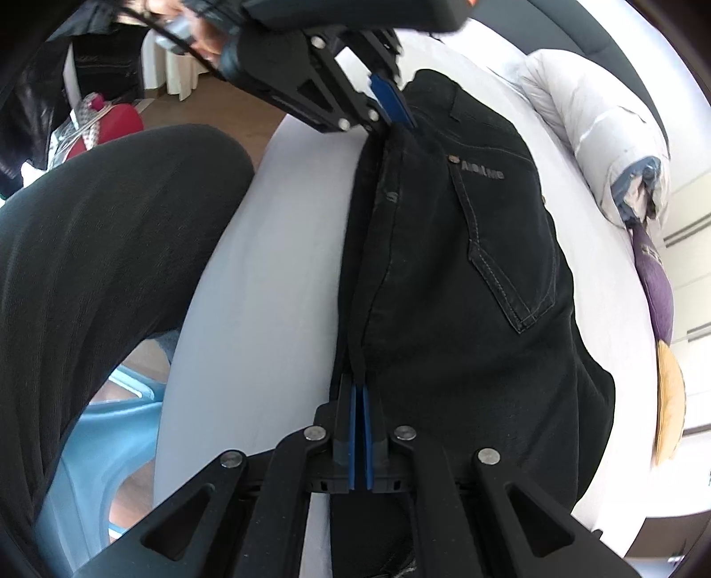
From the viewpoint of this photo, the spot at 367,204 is 15.3 cm away.
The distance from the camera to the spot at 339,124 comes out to 13.0 cm.
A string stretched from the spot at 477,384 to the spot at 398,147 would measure 15.5 cm.
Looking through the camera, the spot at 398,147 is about 15.6 cm away.
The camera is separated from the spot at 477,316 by 15.1 cm.
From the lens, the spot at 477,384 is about 14.0 cm away.
